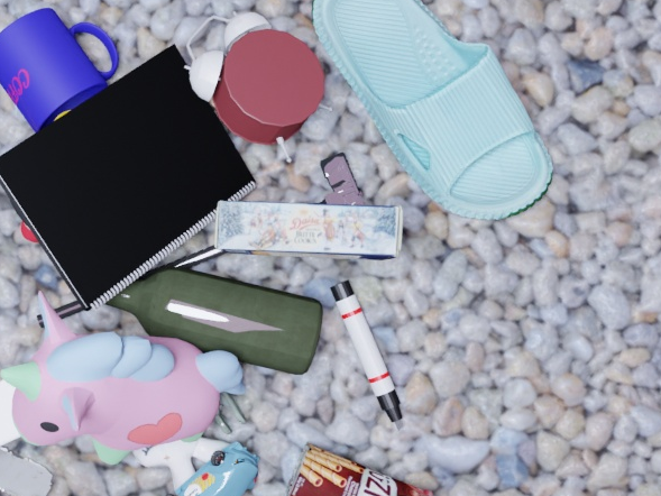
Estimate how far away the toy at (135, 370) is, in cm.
85.2
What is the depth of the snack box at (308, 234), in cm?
86.9
